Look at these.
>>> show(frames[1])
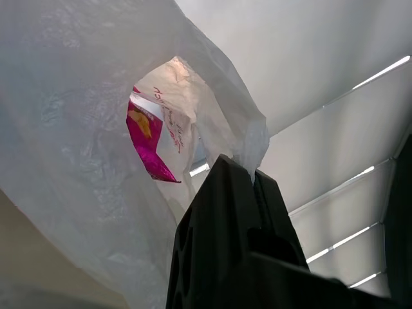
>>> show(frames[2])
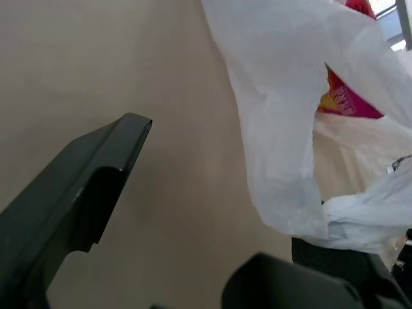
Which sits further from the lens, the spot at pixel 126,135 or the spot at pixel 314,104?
The spot at pixel 314,104

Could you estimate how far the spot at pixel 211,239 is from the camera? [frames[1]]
6.4 cm

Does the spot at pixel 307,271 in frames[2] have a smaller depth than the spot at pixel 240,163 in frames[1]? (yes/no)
Yes

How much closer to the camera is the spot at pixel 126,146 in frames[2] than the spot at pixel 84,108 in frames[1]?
4.8 cm

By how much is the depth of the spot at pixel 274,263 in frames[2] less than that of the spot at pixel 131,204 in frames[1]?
6.2 cm

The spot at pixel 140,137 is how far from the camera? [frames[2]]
7.7 cm

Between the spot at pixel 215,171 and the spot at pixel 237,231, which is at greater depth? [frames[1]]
The spot at pixel 215,171

